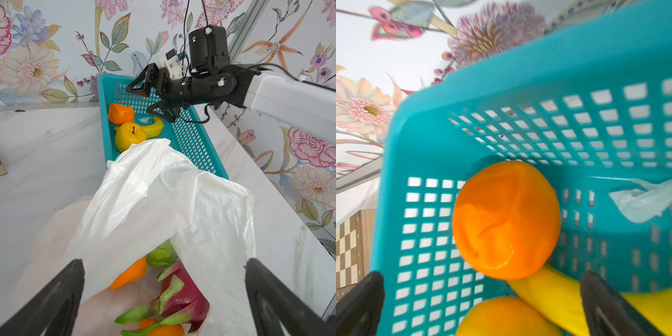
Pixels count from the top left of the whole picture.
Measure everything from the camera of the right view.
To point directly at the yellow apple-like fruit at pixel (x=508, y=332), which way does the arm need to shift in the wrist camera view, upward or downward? down
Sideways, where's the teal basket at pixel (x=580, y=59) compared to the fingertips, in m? 0.035 meters to the right
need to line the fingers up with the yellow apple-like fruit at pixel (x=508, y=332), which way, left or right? right
